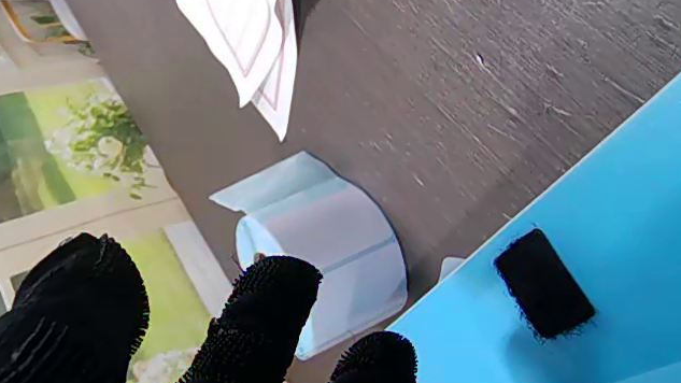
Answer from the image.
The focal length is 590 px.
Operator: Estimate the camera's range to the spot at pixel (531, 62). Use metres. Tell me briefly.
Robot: The spot at pixel (531, 62) sits 0.210 metres from the camera.
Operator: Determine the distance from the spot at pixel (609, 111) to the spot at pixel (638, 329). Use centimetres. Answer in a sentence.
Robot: The estimated distance from the spot at pixel (638, 329) to the spot at pixel (609, 111) is 7.9 centimetres.
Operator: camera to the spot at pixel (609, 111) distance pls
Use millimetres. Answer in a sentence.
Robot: The camera sees the spot at pixel (609, 111) at a depth of 194 millimetres.
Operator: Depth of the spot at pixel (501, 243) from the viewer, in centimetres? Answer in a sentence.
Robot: The camera sees the spot at pixel (501, 243) at a depth of 16.7 centimetres.
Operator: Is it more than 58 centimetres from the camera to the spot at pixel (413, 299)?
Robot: No.
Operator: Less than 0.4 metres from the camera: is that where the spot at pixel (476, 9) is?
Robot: Yes.
